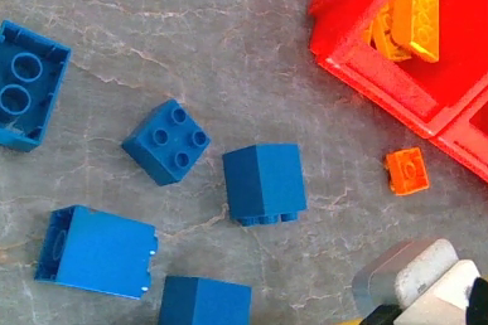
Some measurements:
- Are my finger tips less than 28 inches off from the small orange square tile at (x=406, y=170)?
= Yes.
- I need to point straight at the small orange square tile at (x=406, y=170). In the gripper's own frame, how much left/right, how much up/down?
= Right by 5.4 inches, then down by 4.9 inches.
